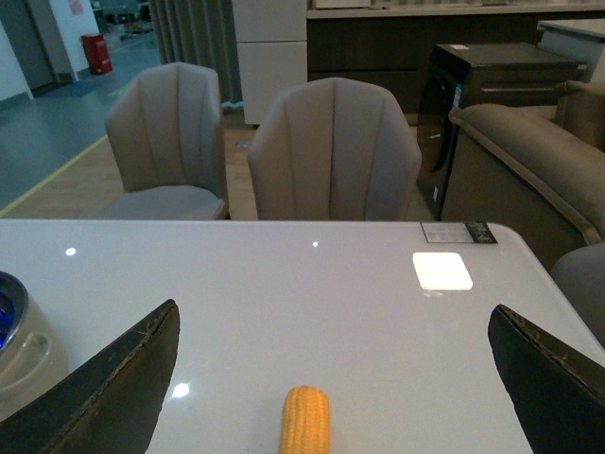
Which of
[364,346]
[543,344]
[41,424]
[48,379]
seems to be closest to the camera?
[41,424]

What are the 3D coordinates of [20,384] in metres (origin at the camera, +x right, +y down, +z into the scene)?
(-0.270, 0.146, 0.357)

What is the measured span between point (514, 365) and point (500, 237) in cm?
78.6

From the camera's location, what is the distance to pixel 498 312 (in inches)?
3.82

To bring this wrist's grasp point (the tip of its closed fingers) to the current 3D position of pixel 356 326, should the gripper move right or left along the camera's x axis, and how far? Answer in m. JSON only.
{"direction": "right", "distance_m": 0.074}

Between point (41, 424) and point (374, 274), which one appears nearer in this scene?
point (41, 424)

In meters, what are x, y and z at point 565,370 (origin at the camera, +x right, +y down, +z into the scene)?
(0.052, 0.028, 0.074)

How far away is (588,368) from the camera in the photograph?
74 mm

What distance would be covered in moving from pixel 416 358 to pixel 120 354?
19.92 inches

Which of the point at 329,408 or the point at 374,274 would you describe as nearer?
the point at 329,408

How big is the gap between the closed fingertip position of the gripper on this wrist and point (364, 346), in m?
0.467

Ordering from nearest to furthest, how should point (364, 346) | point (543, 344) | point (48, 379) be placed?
point (543, 344) < point (48, 379) < point (364, 346)

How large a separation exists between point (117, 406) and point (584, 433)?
0.089m

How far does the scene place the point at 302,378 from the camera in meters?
0.488

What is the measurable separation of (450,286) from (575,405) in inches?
24.21

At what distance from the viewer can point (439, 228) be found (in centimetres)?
81.0

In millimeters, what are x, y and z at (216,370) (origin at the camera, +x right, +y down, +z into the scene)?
(-116, 185, 501)

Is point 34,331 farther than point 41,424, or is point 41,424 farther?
point 34,331

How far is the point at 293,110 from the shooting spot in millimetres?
981

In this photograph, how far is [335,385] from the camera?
1.572ft

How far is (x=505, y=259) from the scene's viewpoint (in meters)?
0.718

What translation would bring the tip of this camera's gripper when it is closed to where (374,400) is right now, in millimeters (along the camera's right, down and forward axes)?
(81, 185, 360)

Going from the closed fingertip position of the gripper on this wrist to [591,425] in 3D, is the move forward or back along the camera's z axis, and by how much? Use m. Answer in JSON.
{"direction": "back", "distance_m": 0.031}

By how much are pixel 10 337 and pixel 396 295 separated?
518 mm

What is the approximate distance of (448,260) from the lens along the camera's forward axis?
71.3cm

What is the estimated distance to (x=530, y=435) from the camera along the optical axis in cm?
8.6

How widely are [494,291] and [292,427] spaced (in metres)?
0.443
